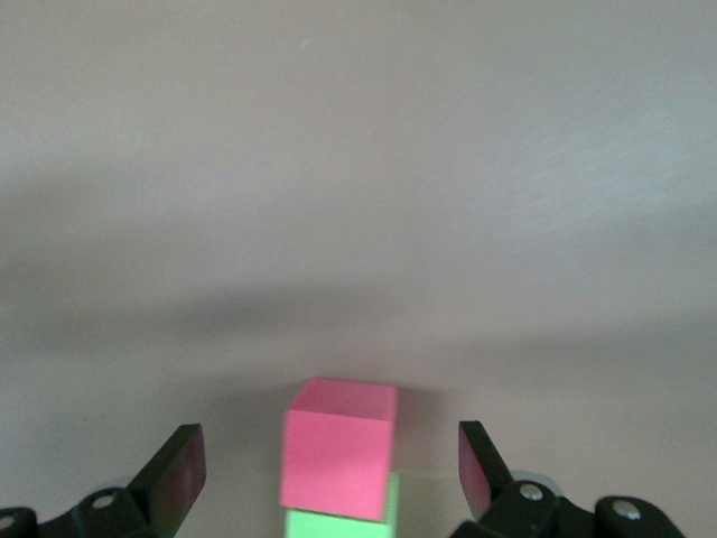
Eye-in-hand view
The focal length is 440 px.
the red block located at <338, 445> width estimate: 6.2 cm.
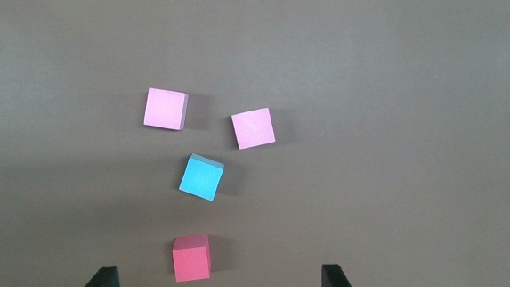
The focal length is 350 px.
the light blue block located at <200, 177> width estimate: 6.3 cm.
